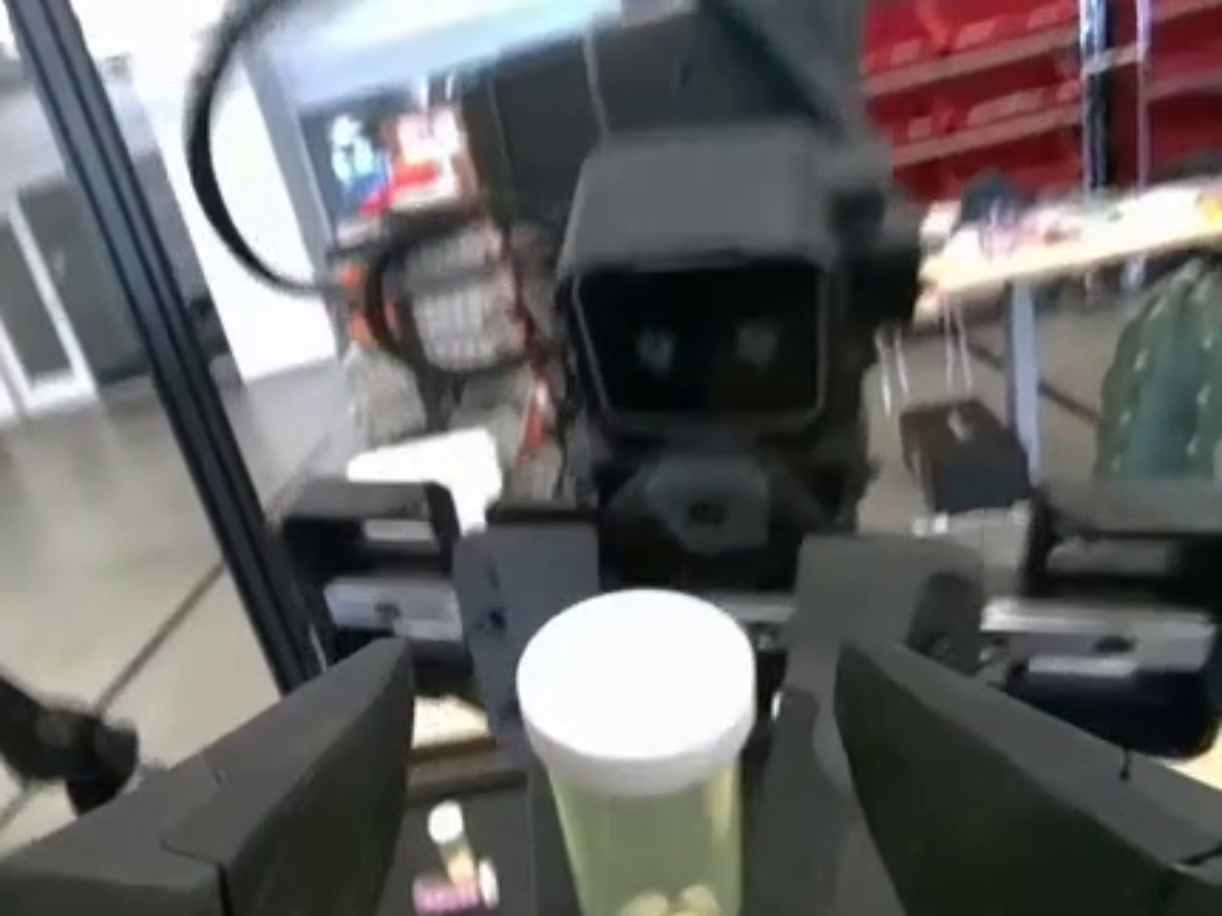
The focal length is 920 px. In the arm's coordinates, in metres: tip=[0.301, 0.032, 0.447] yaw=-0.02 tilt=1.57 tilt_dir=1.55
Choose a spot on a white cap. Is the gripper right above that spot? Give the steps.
White cap: pixel (639, 662)
Where the gripper would land: (624, 678)
Error right in the image ~ 0.002 m
Error up in the image ~ 0.002 m
Image right, in the arm's axes = (cos(yaw), sin(yaw)) = (cos(-0.02), sin(-0.02)) = (1.000, -0.020)
Image up, in the arm's axes = (-sin(yaw), cos(yaw)) = (0.020, 1.000)
Move = error right * image right + error up * image up = 0.002 * (1.000, -0.020) + 0.002 * (0.020, 1.000) = (0.002, 0.002) m
Target = tip + move = (0.301, 0.032) + (0.002, 0.002) = (0.303, 0.034) m
Distance to move = sqrt(0.002**2 + 0.002**2) = 0.003 m
Lined up (within 0.02 m)? 0.003 < 0.02, so yes
